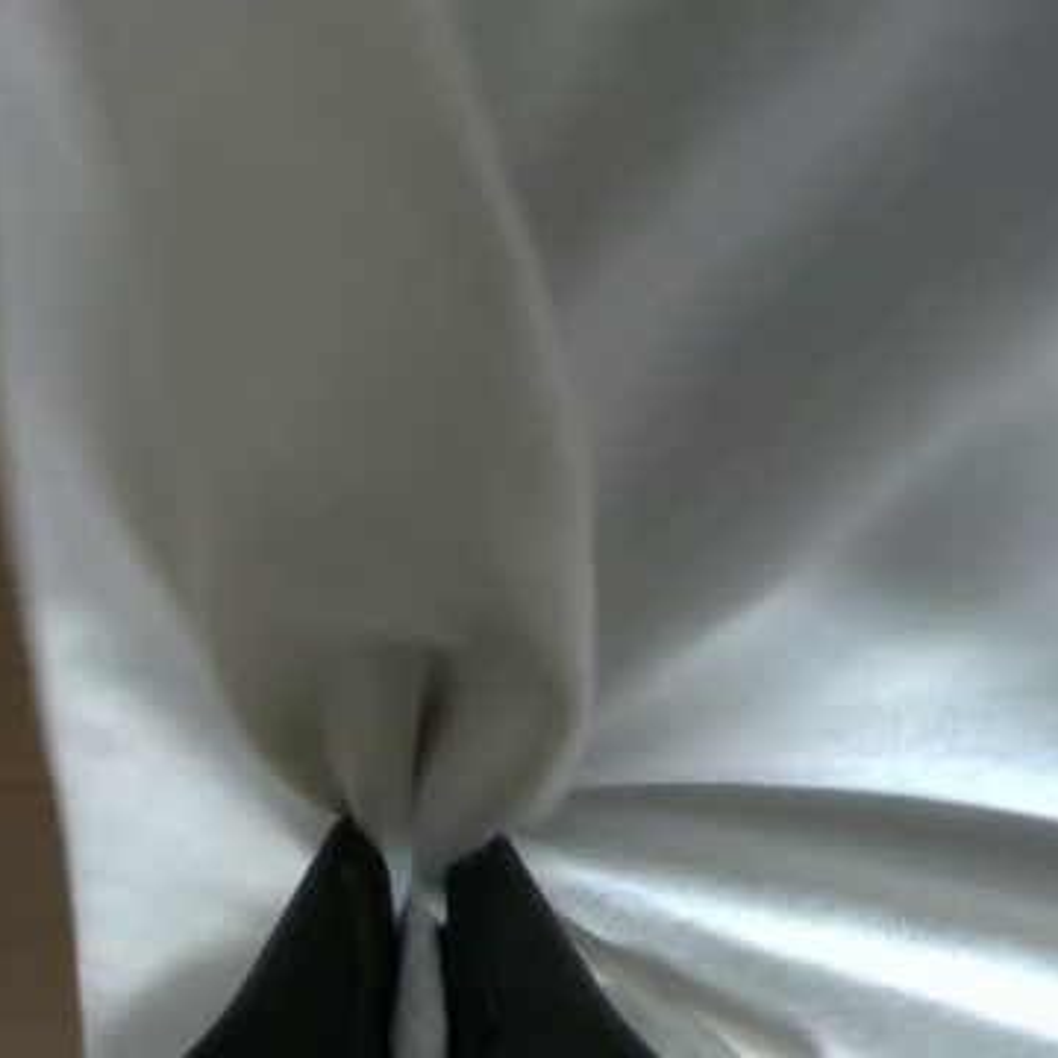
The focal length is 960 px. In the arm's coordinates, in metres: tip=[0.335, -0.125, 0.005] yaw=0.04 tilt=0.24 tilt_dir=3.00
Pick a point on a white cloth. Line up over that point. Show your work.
White cloth: pixel (936, 233)
Where the gripper would land: (435, 795)
Gap right in the picture ≈ 0.038 m
Gap up in the picture ≈ 0.061 m
Picture right, in the arm's axes = (cos(yaw), sin(yaw)) = (cos(0.04), sin(0.04)) = (0.999, 0.040)
Picture up, in the arm's axes = (-sin(yaw), cos(yaw)) = (-0.040, 0.999)
Move = gap right × picture right + gap up × picture up = 0.038 × (0.999, 0.040) + 0.061 × (-0.040, 0.999) = (0.036, 0.062) m
New position = tip + move = (0.335, -0.125) + (0.036, 0.062) = (0.371, -0.063) m
Length of the move = √(0.036² + 0.062²) = 0.072 m
Lined up before the move (within 0.02 m)? 0.072 ≥ 0.02, so no
